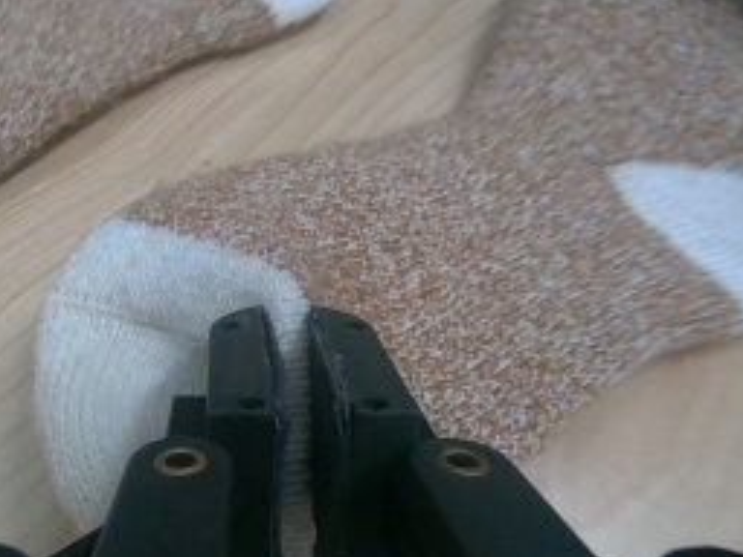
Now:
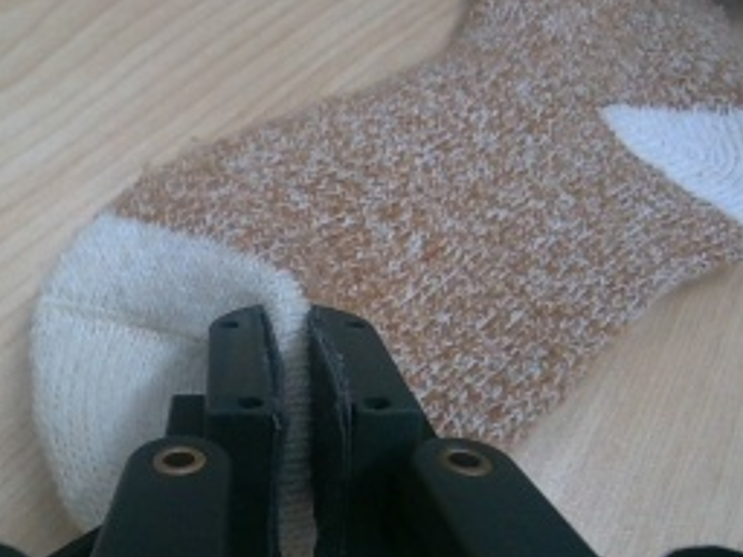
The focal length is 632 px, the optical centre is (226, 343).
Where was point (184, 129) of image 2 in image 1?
hidden
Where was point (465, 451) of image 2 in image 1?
on the gripper
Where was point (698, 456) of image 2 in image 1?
out of view
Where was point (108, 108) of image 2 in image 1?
hidden
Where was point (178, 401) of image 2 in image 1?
on the gripper
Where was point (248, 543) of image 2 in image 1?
on the gripper
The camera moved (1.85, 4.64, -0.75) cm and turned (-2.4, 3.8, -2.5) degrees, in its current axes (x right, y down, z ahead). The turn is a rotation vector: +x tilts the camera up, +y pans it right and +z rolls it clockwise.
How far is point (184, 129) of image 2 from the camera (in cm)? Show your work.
Match in image 1: hidden, so can't triangulate
Estimated depth ≈ 15.7 cm
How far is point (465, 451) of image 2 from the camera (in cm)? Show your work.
Match in image 1: it moves with the camera, so can't triangulate
Estimated depth ≈ 7.2 cm
